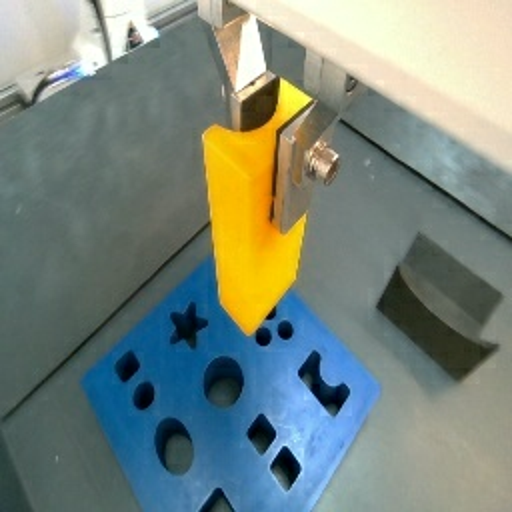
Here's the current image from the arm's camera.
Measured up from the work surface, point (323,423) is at 4.8 cm.
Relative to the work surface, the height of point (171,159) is 0.0 cm.
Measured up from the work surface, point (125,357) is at 4.5 cm.
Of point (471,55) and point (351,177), point (471,55) is higher.
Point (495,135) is 33.8 cm above the work surface.
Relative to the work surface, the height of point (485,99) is 34.1 cm.
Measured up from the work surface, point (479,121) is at 33.8 cm.
